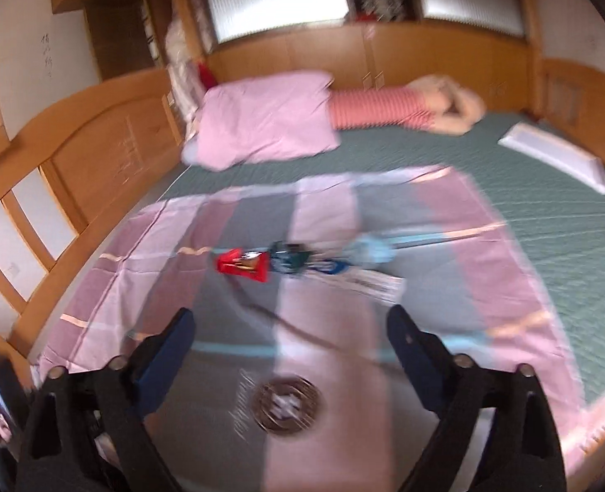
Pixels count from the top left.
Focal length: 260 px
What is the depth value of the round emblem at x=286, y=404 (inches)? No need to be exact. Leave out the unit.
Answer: 10
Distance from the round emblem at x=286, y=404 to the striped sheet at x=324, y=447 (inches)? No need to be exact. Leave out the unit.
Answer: 3
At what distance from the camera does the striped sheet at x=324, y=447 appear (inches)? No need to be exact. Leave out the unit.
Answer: 8
